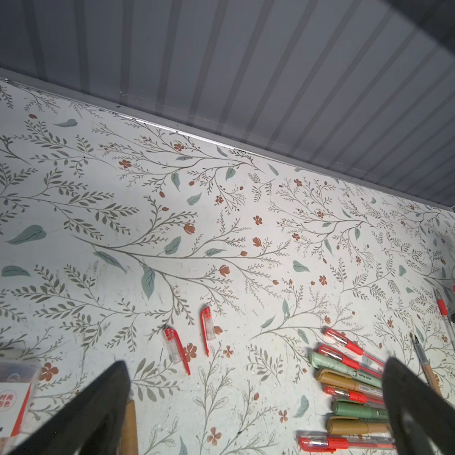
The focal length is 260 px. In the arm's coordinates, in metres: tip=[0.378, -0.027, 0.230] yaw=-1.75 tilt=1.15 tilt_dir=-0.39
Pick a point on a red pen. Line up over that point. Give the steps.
Red pen: at (328, 351)
Going straight down, the gripper lands at: (165, 406)
Error right in the image ≈ 0.205 m
Error up in the image ≈ 0.062 m
Image right, in the arm's axes = (cos(yaw), sin(yaw)) = (cos(-1.75), sin(-1.75)) = (-0.178, -0.984)
Image up, in the arm's axes = (-sin(yaw), cos(yaw)) = (0.984, -0.178)
Move = error right * image right + error up * image up = 0.205 * (-0.178, -0.984) + 0.062 * (0.984, -0.178) = (0.025, -0.213) m
New position = tip + move = (0.378, -0.027) + (0.025, -0.213) = (0.403, -0.240) m
Length of the move = sqrt(0.025^2 + (-0.213)^2) = 0.214 m
Already lined up (within 0.02 m)? 0.214 >= 0.02, so no
